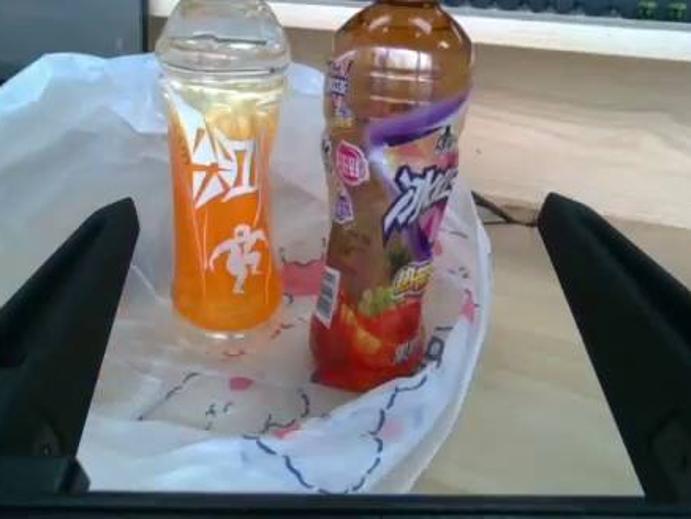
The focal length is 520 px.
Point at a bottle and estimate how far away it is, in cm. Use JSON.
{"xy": [399, 67], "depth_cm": 20.8}
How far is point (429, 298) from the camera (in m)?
0.30
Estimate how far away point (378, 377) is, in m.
0.28
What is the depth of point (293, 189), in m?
0.37
